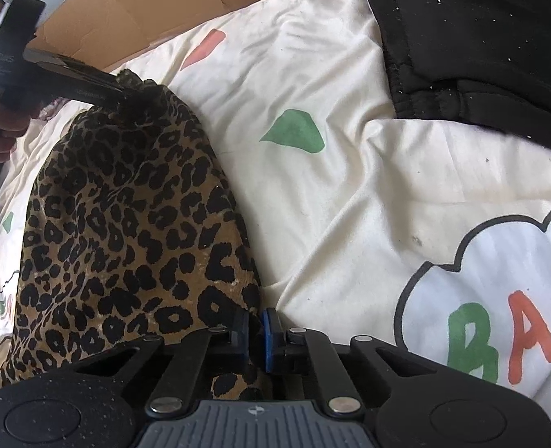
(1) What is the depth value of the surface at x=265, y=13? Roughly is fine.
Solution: 0.31m
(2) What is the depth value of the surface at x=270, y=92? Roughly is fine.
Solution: 0.24m
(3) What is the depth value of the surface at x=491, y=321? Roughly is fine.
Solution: 0.11m
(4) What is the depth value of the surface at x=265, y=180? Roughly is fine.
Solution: 0.20m
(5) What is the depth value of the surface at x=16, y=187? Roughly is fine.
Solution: 0.44m
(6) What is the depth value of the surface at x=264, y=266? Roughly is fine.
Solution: 0.17m
